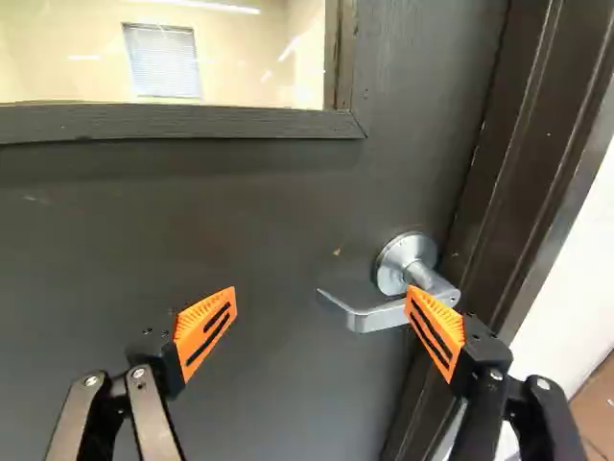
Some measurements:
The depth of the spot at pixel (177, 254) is 19 centimetres.
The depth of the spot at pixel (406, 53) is 18 centimetres.
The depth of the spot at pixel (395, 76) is 19 centimetres.
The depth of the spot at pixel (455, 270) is 28 centimetres.
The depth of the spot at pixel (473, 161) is 25 centimetres.
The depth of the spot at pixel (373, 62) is 17 centimetres.
